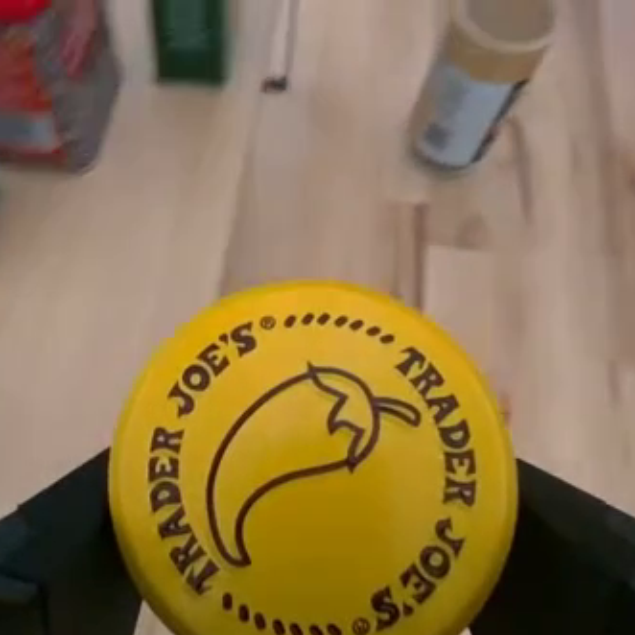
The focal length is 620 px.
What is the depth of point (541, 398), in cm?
37.8
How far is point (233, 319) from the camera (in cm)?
7.7
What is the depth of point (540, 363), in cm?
38.7
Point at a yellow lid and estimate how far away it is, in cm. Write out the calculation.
Location: (313, 470)
Endpoints: (110, 485), (517, 485)
Apparent span = 517 − 110 = 407 px
Real span ≈ 4.7 cm
Distance = focal length × real span ÷ apparent span = 620 × 4.7 ÷ 407 = 7.2 cm
